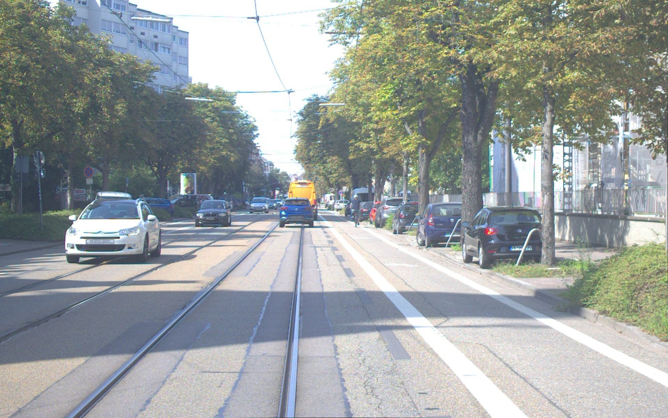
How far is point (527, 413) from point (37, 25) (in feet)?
124

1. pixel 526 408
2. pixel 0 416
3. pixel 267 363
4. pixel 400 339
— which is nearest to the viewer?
pixel 0 416

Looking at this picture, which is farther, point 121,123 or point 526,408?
point 121,123

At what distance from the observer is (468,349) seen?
1231 centimetres

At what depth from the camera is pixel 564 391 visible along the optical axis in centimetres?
971

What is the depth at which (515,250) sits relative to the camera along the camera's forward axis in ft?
89.8

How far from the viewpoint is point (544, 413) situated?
342 inches

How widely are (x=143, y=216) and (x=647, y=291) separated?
16316 millimetres

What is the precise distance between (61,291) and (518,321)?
304 inches

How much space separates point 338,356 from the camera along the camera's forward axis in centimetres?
1169

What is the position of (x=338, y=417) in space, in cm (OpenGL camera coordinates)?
(4, -148, -837)

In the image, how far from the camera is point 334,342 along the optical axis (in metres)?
12.6

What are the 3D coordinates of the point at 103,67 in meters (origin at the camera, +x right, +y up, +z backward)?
(-8.32, 4.99, -43.50)

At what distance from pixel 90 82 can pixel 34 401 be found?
34.7 m

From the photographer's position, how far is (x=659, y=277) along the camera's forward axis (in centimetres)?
1508

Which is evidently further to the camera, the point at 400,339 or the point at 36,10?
the point at 36,10

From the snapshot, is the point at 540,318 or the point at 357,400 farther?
the point at 540,318

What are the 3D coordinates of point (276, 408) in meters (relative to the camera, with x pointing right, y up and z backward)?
(-0.40, -1.48, -8.70)

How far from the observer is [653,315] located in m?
14.7

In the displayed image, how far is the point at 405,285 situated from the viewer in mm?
21724

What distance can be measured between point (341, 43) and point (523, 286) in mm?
26400

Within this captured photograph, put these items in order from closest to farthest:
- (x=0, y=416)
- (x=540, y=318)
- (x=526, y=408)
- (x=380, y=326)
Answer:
(x=0, y=416), (x=526, y=408), (x=380, y=326), (x=540, y=318)

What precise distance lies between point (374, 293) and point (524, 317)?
388 centimetres
